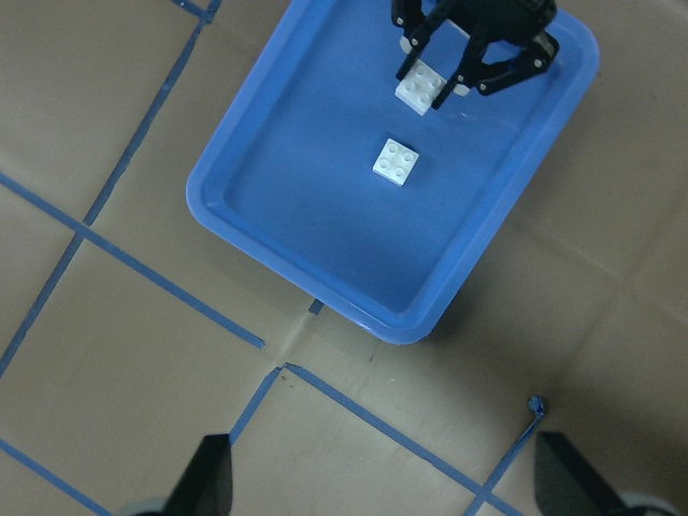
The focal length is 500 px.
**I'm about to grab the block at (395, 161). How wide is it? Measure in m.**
0.033 m.

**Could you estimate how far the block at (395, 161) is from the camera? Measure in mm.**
472 mm.

